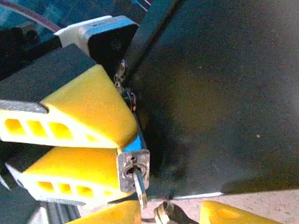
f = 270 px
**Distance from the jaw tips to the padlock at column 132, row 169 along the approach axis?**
0.033 meters

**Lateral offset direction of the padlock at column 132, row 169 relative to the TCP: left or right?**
Left

